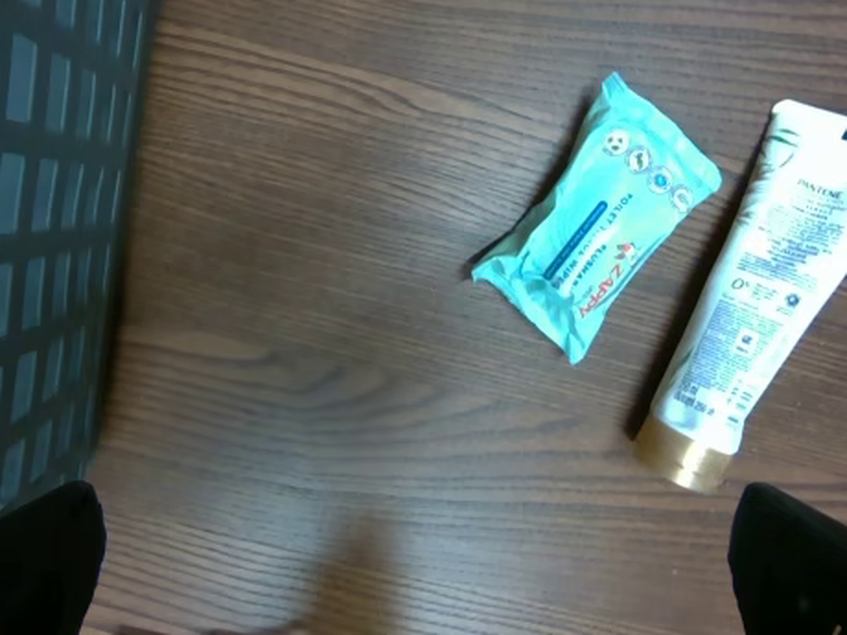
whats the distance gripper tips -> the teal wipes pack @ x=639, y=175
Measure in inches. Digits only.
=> 10.2
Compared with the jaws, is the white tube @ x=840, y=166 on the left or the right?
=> right
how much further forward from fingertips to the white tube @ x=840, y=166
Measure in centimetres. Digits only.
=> 23.8
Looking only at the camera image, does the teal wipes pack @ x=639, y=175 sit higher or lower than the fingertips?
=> higher
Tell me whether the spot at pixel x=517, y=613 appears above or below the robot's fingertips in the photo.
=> below
